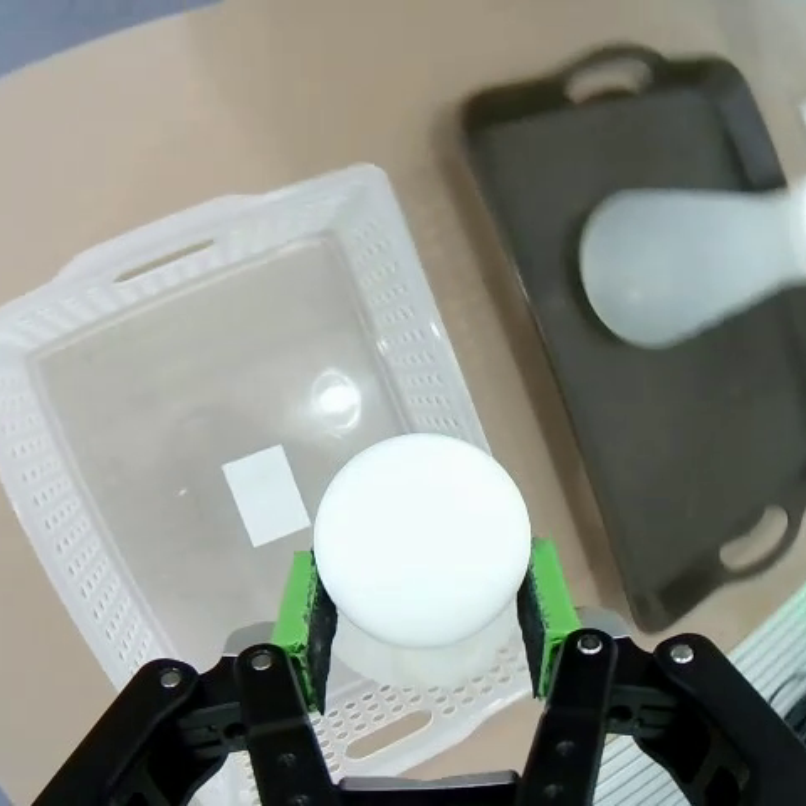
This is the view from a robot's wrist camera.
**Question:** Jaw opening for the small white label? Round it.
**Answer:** 4 centimeters

